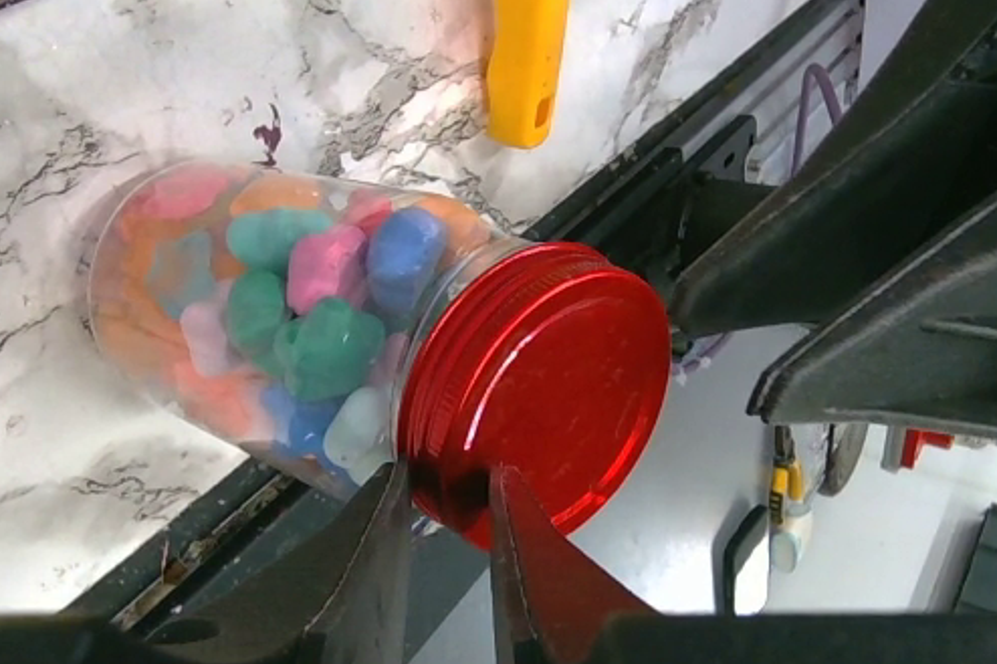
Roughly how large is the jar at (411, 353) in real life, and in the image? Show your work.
Real span ~ 14.3 cm
Edge pixels: (97, 248), (648, 432)
Span in the image = sqrt((648 - 97)**2 + (432 - 248)**2) = 581 px
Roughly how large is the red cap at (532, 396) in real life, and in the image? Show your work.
Real span ~ 5.6 cm
Edge pixels: (452, 526), (613, 267)
Span in the image = sqrt((613 - 452)**2 + (526 - 267)**2) = 305 px
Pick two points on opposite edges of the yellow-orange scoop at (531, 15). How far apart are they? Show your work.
Real span ~ 2.6 cm
Edge pixels: (495, 13), (565, 18)
Span in the image = sqrt((565 - 495)**2 + (18 - 13)**2) = 70 px
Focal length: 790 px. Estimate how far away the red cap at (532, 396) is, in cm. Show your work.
Distance from the camera = focal length * real span / span in the image = 790 * 5.6 / 305 = 14.5 cm
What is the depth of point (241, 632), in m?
0.071
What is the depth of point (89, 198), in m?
0.206
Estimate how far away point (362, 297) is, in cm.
15.9
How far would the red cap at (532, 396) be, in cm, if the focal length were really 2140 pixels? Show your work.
Distance from the camera = focal length * real span / span in the image = 2140 * 5.6 / 305 = 39.3 cm
